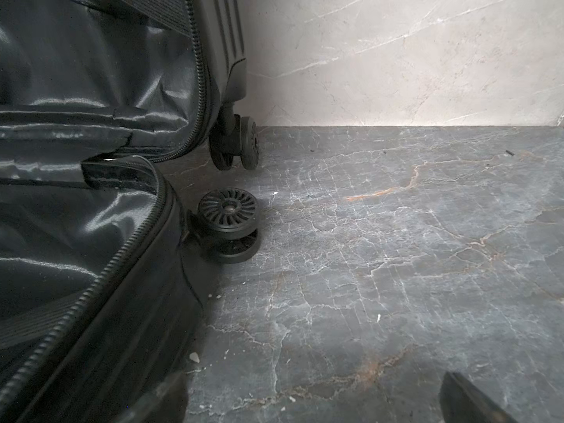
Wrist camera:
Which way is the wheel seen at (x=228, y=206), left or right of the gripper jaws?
Left.
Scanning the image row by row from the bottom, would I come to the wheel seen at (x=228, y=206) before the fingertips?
No.
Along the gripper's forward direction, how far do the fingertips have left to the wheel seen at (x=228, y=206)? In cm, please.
15.0cm.
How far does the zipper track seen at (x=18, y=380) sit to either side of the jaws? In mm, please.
Left: 92mm.
